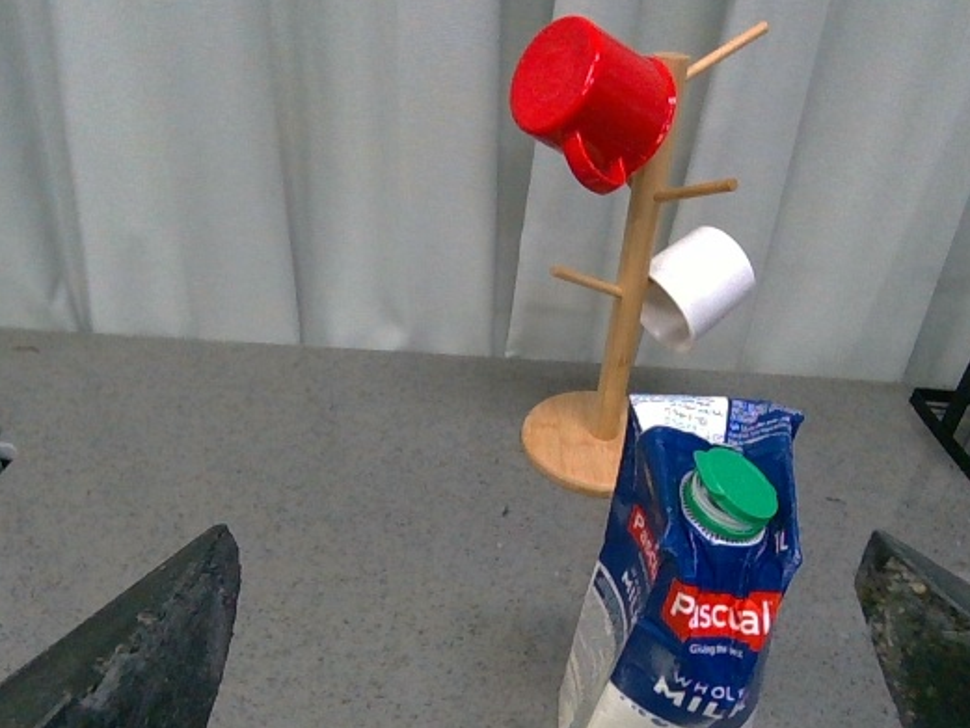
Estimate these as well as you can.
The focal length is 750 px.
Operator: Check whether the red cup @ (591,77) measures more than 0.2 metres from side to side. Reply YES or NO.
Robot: NO
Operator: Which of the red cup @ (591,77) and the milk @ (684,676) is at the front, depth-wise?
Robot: the milk
